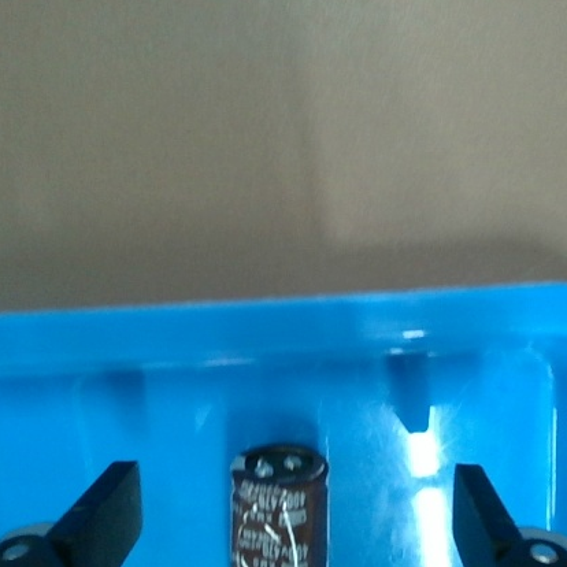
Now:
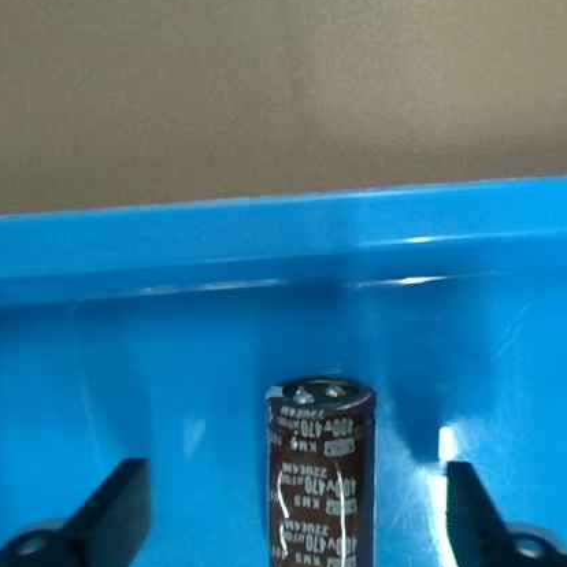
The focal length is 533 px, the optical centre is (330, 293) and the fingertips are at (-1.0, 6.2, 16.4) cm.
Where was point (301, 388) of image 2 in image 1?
[262, 458]
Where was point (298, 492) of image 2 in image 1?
[256, 555]
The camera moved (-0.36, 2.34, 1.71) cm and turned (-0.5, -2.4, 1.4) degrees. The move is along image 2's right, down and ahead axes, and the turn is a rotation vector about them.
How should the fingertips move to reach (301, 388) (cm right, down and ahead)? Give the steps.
Same point in image 1: (262, 458)
Lens distortion: small
With the camera's turn undone = (262, 458) rotated by (0.5, 2.4, -1.4) degrees = (289, 454)
Shift in y = 454 − 388 = 66 px
Pixels from centre = 454 − 293 = 161 px
Depth = (focal length × move down − pixels from centre × move ahead) ÷ shift = (533 × 2.34 − 161 × 1.71) ÷ 66 = (1247.22 − 275.31) ÷ 66 = 971.91 ÷ 66 = 14.7 cm
Right of the camera = (x − centre x) × depth ÷ focal length = (301 − 330) × 14.7 ÷ 533 = -0.8 cm
Down from the camera = (y − centre y) × depth ÷ focal length = (388 − 293) × 14.7 ÷ 533 = 2.6 cm
Offset = (right, down, depth) − fingertips = (-0.8, 2.6, 14.7) − (-1.0, 6.2, 16.4) = (0.2, -3.6, -1.7) cm
Would closing now pinch that exact spot? no
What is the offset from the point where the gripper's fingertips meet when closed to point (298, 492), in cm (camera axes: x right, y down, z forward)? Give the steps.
Same point in image 1: (256, 555)
Lens distortion: small
With the camera's turn undone = (256, 555) rotated by (0.5, 2.4, -1.4) degrees = (285, 549)
Shift in y = 549 − 492 = 57 px
Pixels from centre = 549 − 293 = 256 px
Depth = (focal length × move down − pixels from centre × move ahead) ÷ shift = (533 × 2.34 − 256 × 1.71) ÷ 57 = (1247.22 − 437.76) ÷ 57 = 809.46 ÷ 57 = 14.2 cm
Right of the camera = (x − centre x) × depth ÷ focal length = (298 − 330) × 14.2 ÷ 533 = -0.9 cm
Down from the camera = (y − centre y) × depth ÷ focal length = (492 − 293) × 14.2 ÷ 533 = 5.3 cm
Offset = (right, down, depth) − fingertips = (-0.9, 5.3, 14.2) − (-1.0, 6.2, 16.4) = (0.1, -0.9, -2.2) cm
Would closing now pinch that exact spot? maybe
